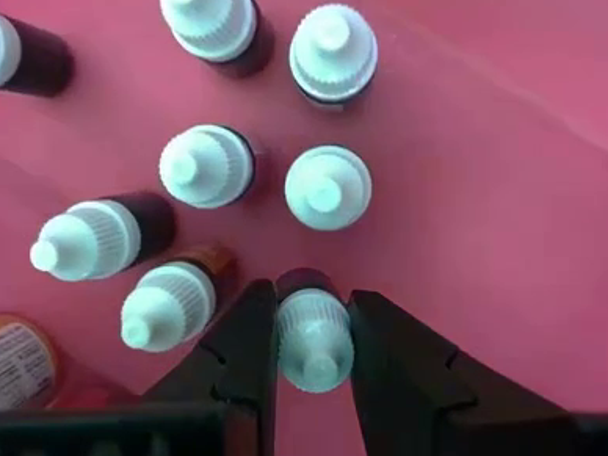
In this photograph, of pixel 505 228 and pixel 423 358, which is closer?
pixel 423 358

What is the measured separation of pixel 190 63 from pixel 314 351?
8.8 centimetres

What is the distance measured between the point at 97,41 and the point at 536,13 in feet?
0.377

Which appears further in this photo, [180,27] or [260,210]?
[260,210]

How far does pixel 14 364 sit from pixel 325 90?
0.352 ft

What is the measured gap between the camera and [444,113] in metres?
0.132

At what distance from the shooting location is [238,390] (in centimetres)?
6.1

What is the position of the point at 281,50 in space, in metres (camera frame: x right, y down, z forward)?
(-0.006, -0.047, 0.132)

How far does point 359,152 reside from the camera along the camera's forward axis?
5.32 inches

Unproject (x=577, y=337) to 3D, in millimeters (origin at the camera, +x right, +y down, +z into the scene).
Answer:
(72, 29, 138)

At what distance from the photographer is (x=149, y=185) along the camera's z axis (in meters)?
0.140

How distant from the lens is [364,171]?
0.101m

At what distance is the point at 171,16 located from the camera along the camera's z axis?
3.66 inches

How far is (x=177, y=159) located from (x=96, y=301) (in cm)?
7.4

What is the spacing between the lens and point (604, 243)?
134 millimetres

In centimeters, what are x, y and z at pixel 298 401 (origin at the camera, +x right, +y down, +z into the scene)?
(-0.2, 5.1, 14.9)

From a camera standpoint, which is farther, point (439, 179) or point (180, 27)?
point (439, 179)

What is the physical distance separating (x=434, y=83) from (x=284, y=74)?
39 mm

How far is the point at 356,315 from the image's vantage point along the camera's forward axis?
90 millimetres

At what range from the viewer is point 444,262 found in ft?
0.453
